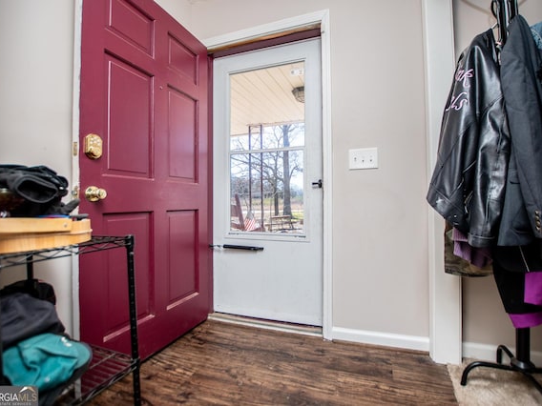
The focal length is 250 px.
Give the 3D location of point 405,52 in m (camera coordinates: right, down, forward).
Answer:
(0.77, -0.86, 1.42)

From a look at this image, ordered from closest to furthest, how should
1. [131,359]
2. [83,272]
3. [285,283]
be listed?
[131,359] → [83,272] → [285,283]

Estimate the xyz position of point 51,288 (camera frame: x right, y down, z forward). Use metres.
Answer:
(-0.74, 0.29, 0.90)

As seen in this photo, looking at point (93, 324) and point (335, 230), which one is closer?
point (93, 324)

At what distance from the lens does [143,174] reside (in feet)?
4.56

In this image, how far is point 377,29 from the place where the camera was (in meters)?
1.47

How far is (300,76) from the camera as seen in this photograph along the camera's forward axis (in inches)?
68.7

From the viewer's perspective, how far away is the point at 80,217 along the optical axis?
0.89 metres

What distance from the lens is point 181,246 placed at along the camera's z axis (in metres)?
1.64

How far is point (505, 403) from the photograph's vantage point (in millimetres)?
1001

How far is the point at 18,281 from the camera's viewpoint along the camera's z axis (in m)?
0.91

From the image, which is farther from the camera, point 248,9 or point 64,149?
point 248,9

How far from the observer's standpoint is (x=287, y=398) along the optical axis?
1.08 metres

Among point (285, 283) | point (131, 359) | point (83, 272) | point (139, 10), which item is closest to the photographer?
point (131, 359)

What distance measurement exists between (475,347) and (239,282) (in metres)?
1.44

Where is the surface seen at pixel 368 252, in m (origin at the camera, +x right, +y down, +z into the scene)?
(0.58, 0.29, 1.48)

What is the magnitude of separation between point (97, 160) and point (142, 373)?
1.04 meters

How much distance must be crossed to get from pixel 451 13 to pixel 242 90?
4.31 ft

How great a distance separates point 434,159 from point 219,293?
1.66m

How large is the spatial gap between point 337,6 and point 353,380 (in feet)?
6.84

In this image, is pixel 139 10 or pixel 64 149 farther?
pixel 139 10

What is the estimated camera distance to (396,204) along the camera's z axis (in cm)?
143

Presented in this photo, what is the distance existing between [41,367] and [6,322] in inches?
5.7
